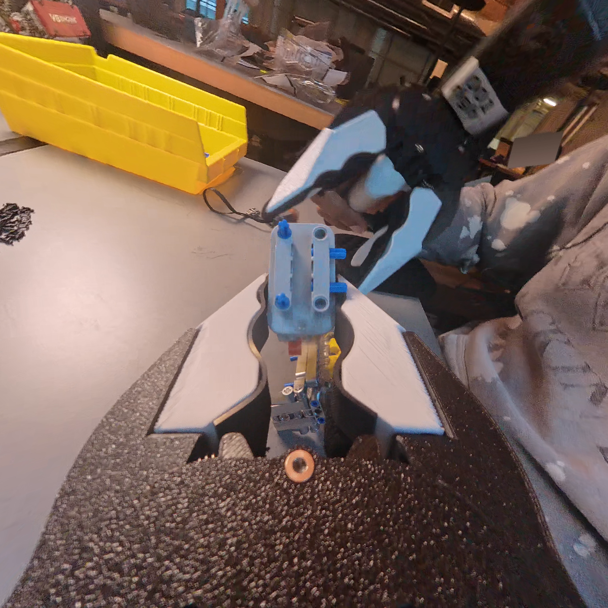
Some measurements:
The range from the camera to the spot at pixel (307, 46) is 530 millimeters.
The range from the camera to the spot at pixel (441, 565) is 40 millimeters.
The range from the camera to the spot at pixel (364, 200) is 207 millimeters.
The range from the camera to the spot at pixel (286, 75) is 553 millimeters.
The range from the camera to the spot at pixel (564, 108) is 4405 millimeters.
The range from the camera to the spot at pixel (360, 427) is 70 millimeters.
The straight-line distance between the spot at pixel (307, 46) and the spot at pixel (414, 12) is 6172 millimeters.
